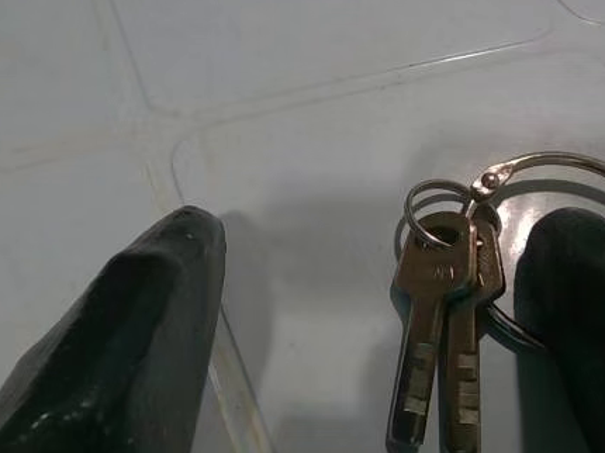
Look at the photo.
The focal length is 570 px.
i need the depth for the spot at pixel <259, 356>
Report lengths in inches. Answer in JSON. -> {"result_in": 3.9}
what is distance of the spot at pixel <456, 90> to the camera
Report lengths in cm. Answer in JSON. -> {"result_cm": 13.0}
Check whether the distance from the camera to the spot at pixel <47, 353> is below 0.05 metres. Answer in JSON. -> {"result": false}
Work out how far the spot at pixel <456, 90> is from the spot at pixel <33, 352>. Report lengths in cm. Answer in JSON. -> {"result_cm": 10.3}
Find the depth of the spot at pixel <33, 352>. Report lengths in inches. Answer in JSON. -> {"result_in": 2.6}
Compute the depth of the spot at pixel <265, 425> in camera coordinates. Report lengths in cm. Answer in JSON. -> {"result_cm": 9.3}
